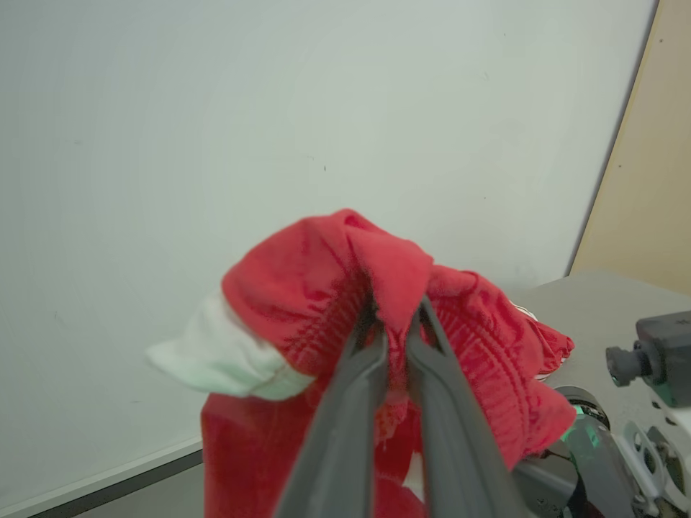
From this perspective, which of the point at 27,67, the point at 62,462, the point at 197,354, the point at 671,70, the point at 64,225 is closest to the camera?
the point at 197,354

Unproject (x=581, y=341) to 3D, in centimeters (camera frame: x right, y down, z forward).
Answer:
(43.6, 15.3, 59.3)

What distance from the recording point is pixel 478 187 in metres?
0.974

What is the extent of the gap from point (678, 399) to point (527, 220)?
3.961 feet

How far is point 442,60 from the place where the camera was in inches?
29.67

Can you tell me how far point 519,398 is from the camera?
10.6 cm

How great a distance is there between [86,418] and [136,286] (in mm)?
230

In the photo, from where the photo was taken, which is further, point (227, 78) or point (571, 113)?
point (571, 113)

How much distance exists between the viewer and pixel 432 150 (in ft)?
2.711

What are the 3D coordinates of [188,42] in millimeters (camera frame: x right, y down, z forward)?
(-210, -292, 500)

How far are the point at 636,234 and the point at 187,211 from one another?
5.213 feet

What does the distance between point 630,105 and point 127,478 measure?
1.915 m

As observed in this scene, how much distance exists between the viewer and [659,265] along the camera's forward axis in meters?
1.225

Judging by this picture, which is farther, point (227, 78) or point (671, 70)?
point (671, 70)

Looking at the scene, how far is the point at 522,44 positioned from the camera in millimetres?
884

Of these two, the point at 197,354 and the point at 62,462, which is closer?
the point at 197,354

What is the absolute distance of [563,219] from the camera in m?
1.388

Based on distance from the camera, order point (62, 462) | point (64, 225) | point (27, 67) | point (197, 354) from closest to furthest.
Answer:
point (197, 354), point (27, 67), point (64, 225), point (62, 462)

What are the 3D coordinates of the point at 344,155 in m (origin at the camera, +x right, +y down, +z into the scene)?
(-0.001, -0.202, 0.695)

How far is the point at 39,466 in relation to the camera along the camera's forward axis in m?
0.554

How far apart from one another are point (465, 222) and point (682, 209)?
93.3 cm

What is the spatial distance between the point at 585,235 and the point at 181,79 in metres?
1.595

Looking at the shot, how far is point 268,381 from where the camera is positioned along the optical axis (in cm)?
9.9
